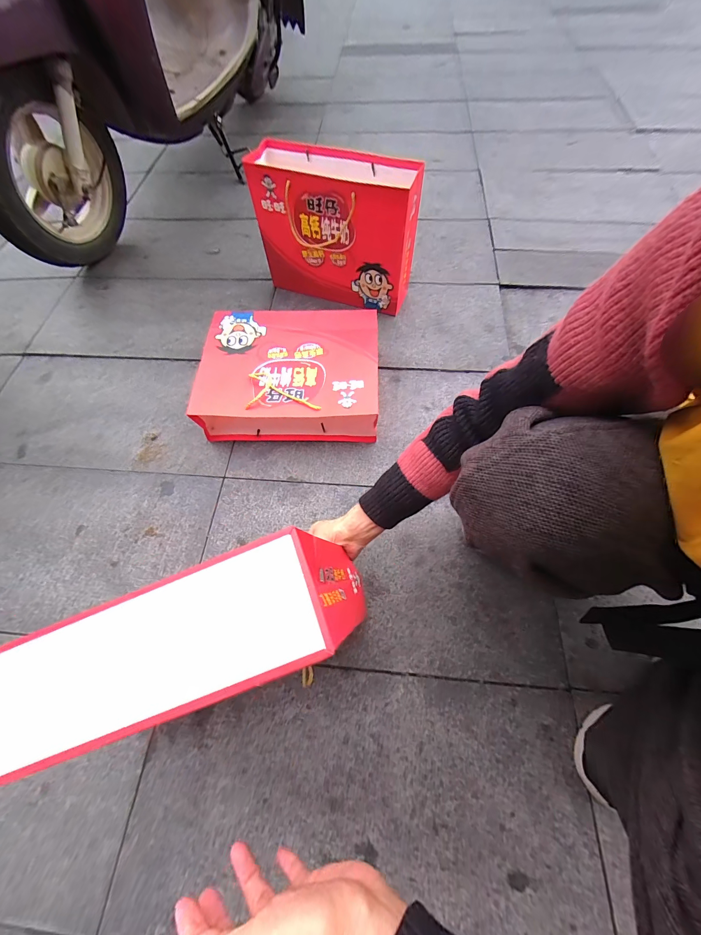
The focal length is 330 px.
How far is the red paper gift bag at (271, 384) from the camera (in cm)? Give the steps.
Edge pixels: (194, 377), (378, 376)
Physical size: about 39.2 cm
Size in the image = sqrt((378 - 194)^2 + (377 - 376)^2) = 184 px
Distance from the camera = focal length * physical size / size in the image = 330 * 39.2 / 184 = 70.3 cm
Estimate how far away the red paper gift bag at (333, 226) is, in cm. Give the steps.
Edge pixels: (241, 161), (423, 186)
Physical size: about 43.7 cm
Size in the image = sqrt((423 - 241)^2 + (186 - 161)^2) = 184 px
Distance from the camera = focal length * physical size / size in the image = 330 * 43.7 / 184 = 78.4 cm
